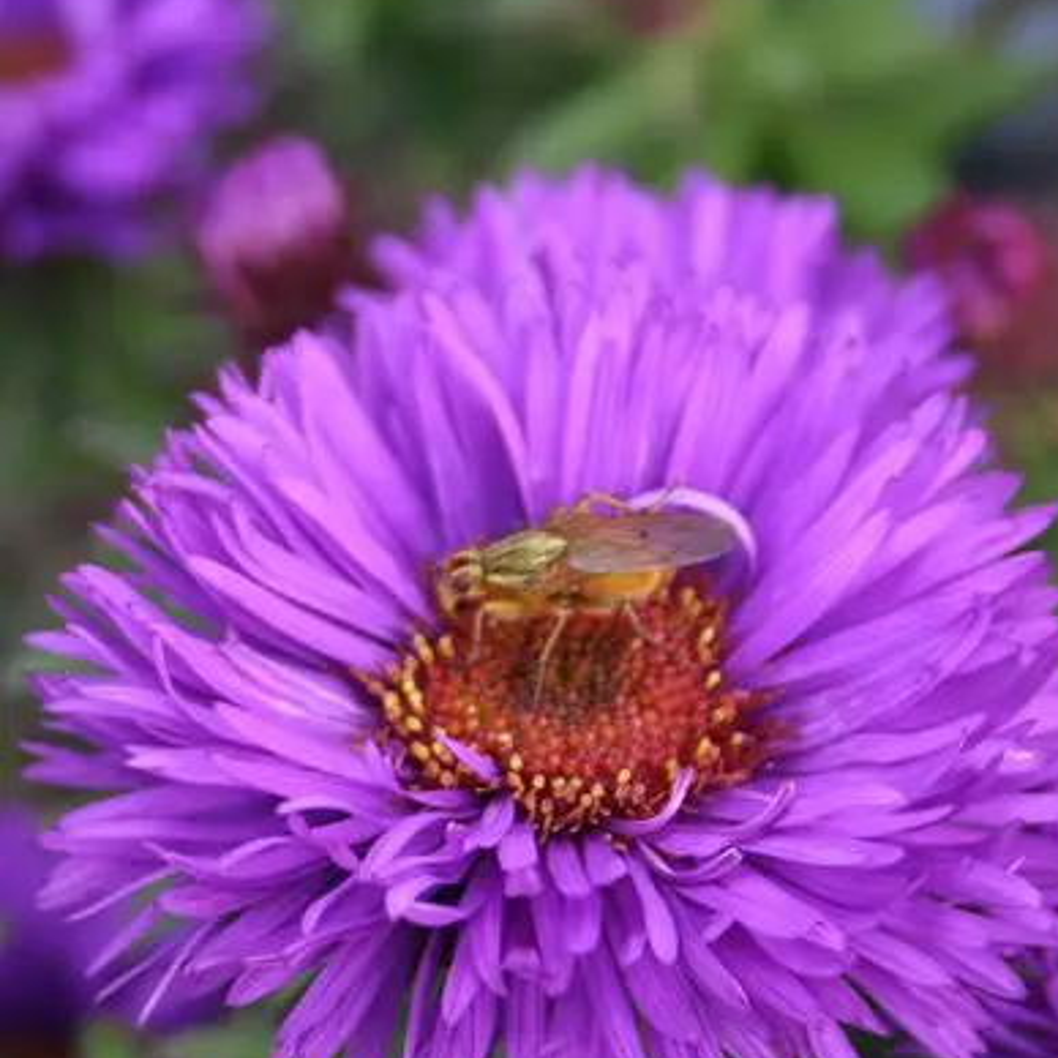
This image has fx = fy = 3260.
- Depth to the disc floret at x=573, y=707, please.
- 12.7 cm
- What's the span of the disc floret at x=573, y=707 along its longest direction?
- 1.4 cm
